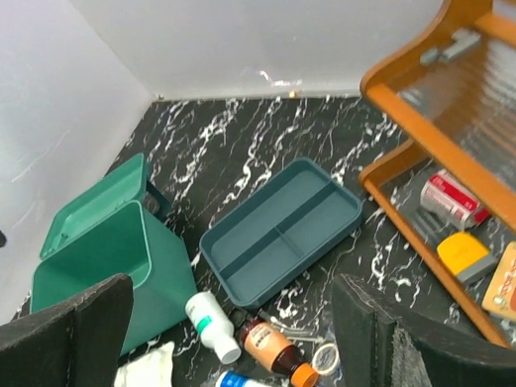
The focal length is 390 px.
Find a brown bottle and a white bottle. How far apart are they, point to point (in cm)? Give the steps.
Brown bottle: at (265, 343), depth ≈ 45.5 cm
White bottle: at (213, 326), depth ≈ 50.2 cm
Offset across the image ≈ 6.7 cm
Depth offset = 50.2 - 45.5 = 4.7 cm
Distance = √(offset across the image² + depth offset²) = √(6.7² + 4.7²) = 8.2 cm
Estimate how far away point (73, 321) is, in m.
0.097
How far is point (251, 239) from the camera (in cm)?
59.5
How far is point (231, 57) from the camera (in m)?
0.755
